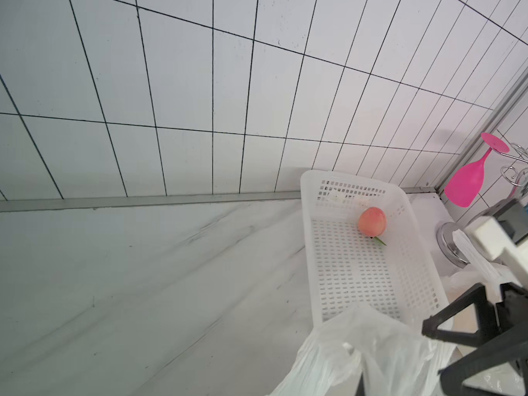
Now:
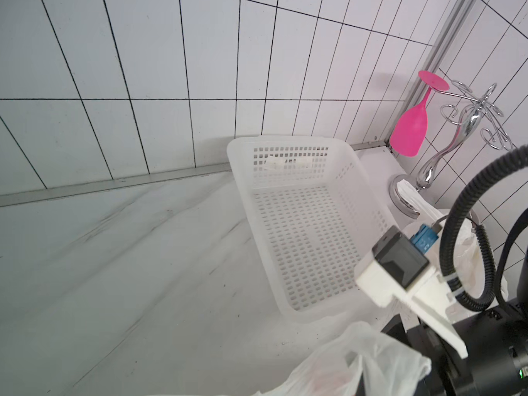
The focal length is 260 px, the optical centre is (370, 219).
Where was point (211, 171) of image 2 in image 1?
[286, 196]
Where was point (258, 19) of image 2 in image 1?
[353, 82]
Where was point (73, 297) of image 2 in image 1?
[175, 288]
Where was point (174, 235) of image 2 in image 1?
[253, 249]
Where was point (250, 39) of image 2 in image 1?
[343, 96]
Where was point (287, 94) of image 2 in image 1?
[361, 140]
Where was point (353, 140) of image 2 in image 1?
[406, 184]
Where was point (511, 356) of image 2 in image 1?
moved
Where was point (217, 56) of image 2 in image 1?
[315, 108]
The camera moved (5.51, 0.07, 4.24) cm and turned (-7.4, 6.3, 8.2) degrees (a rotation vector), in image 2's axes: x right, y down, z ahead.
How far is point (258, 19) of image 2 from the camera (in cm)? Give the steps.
Same point in image 1: (353, 82)
Lens distortion: small, but non-square pixels can throw off triangulation
Depth ≈ 42.0 cm
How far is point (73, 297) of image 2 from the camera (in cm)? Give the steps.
Same point in image 1: (175, 288)
Lens distortion: small
Without the rotation = (175, 288) rotated by (7.4, -6.3, -8.2) degrees = (145, 288)
Shift in x = 145 − 73 = 72 px
Pixels from centre = 145 − 370 = -225 px
Depth = (focal length × move right − pixels from centre × move ahead) ÷ shift = (260 × 5.51 − (-225) × 4.24) ÷ 72 = (1432.6 − (-954)) ÷ 72 = 2386.6 ÷ 72 = 33.1 cm
